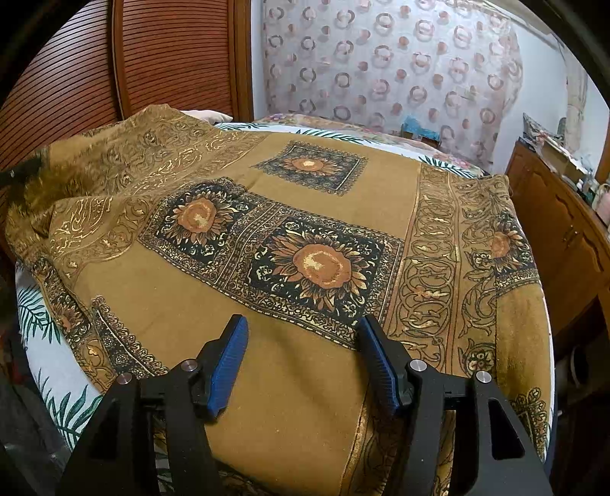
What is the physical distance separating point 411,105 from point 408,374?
2.052 metres

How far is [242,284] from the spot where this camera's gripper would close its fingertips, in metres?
0.043

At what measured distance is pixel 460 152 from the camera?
1.487 meters

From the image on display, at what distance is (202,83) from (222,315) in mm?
1209

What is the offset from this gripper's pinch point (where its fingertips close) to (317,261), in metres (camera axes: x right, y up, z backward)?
(0.007, 0.035, -0.015)

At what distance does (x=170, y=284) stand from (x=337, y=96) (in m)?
2.073

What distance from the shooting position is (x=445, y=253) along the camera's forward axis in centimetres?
14.7

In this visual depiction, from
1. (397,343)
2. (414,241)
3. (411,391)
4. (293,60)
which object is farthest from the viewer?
(293,60)

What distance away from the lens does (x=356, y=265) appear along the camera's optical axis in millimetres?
144

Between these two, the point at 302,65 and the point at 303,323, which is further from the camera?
the point at 302,65

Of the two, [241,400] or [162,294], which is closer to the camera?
[241,400]

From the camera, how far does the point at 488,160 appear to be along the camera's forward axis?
1.400m

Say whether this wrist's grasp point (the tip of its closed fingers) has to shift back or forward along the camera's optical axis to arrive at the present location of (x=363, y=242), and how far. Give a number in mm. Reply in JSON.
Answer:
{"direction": "forward", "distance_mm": 28}

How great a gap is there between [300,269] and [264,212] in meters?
0.061

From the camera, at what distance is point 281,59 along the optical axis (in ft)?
4.984

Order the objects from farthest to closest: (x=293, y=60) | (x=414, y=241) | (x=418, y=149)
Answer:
(x=293, y=60) > (x=418, y=149) > (x=414, y=241)

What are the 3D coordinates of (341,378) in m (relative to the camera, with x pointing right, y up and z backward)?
(0.016, -0.053, -0.096)

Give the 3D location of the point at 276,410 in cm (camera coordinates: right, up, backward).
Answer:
(-1.2, -6.4, -8.5)

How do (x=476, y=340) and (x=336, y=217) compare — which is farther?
(x=336, y=217)

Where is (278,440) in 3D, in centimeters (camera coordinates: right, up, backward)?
(-1.1, -7.3, -7.5)

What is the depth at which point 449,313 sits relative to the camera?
11.6cm

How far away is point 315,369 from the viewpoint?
0.099 meters

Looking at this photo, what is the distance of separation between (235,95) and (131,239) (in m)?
1.303

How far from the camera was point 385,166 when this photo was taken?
0.794 feet

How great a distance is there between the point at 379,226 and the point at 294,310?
0.094 meters

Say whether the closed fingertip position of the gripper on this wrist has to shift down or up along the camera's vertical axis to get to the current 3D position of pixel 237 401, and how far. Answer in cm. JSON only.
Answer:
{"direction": "down", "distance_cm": 2.5}

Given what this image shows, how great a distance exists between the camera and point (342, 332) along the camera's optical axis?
113 mm
